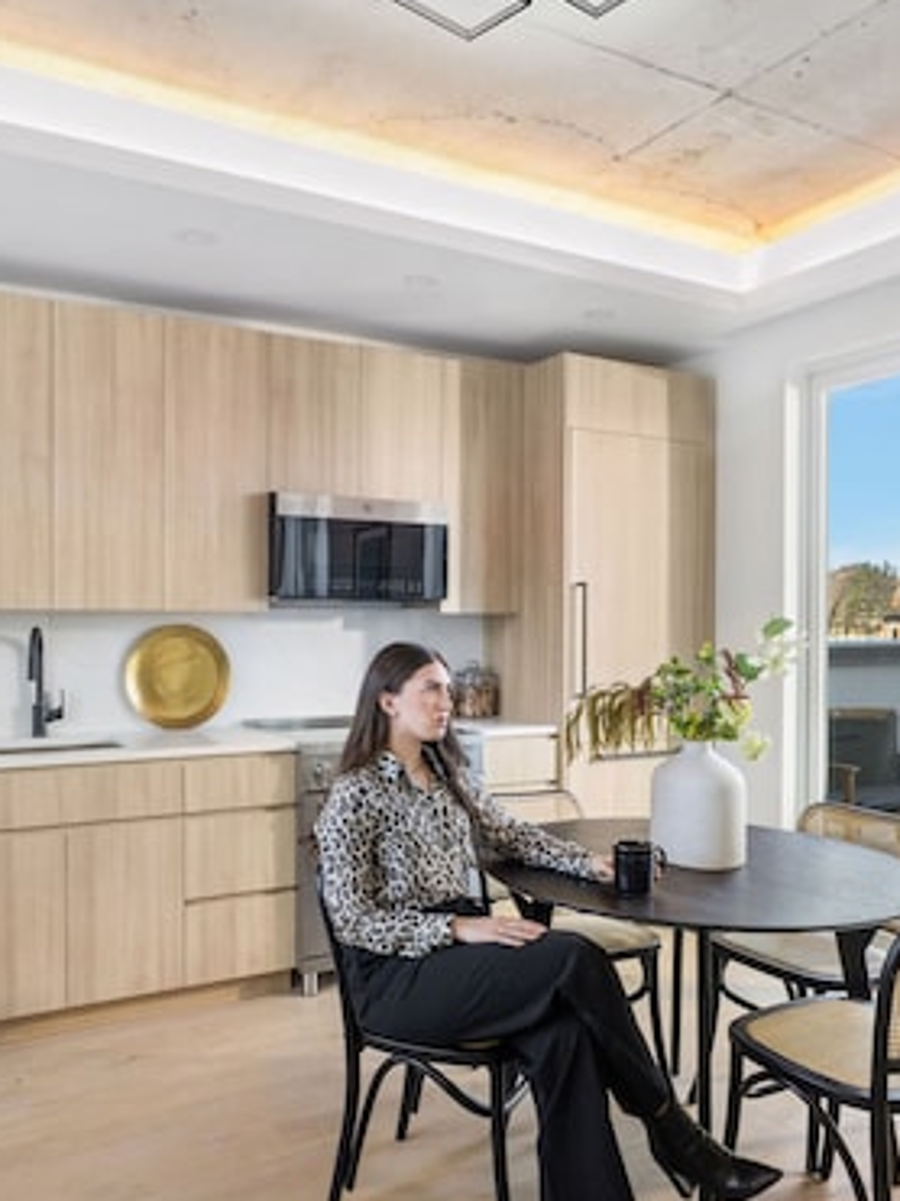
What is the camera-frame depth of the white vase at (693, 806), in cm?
246.7
